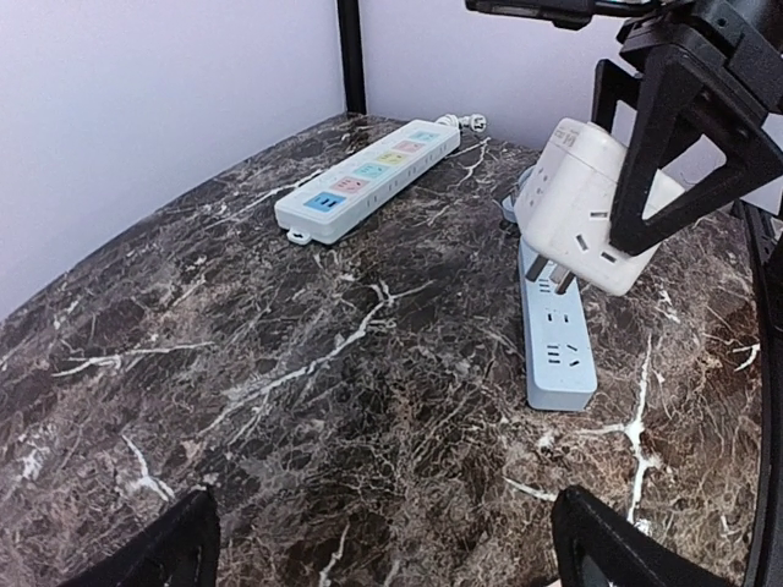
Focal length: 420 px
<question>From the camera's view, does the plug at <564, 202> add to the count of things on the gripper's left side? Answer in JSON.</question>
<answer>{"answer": "no"}</answer>
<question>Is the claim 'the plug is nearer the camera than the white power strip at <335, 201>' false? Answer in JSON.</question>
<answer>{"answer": "no"}</answer>
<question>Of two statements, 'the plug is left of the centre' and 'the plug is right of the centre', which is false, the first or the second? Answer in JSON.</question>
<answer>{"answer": "the first"}</answer>
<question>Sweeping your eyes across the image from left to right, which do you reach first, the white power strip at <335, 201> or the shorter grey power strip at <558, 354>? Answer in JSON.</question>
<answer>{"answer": "the white power strip"}</answer>
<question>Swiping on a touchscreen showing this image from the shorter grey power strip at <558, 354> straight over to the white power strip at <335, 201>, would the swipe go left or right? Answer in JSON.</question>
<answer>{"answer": "left"}</answer>
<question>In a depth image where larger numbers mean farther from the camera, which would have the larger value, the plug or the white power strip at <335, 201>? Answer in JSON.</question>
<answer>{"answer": "the white power strip"}</answer>
